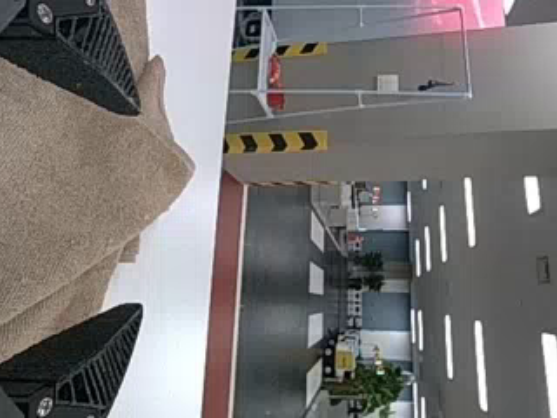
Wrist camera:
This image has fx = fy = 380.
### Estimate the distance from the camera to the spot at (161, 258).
1.5 ft

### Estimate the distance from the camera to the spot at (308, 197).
22.5 ft

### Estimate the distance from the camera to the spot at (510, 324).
14.5 ft

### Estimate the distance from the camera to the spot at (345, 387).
26.2 ft

